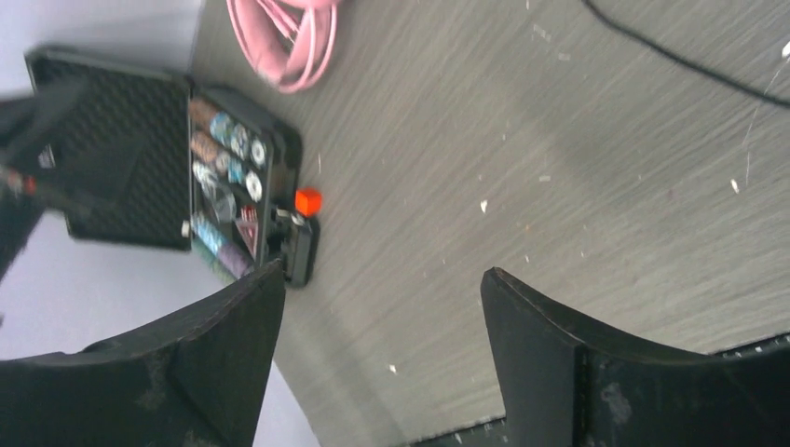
Sideways adjustment for the pink headphones at [294, 69]? Report lengths in m. -> From here, 0.10 m to the left.
Let me know the depth of the pink headphones at [294, 69]. Report lengths in m. -> I'd say 0.45 m.
